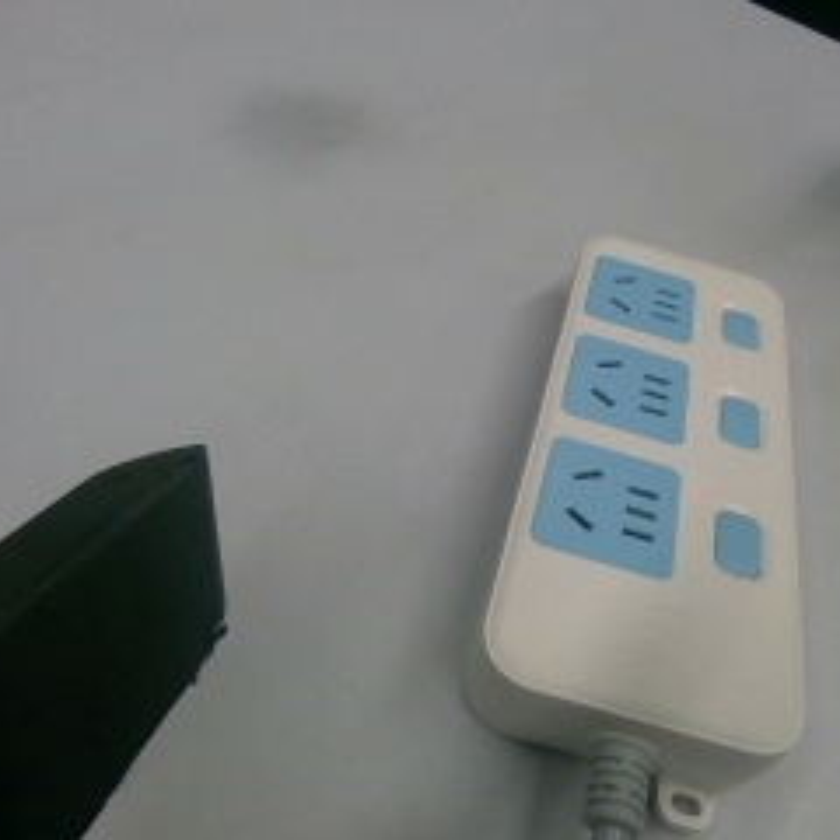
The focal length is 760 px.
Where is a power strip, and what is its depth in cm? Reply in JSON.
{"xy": [635, 670], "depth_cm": 15.3}
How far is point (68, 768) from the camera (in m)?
0.066
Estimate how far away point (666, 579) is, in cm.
16.9
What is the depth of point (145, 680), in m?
0.076
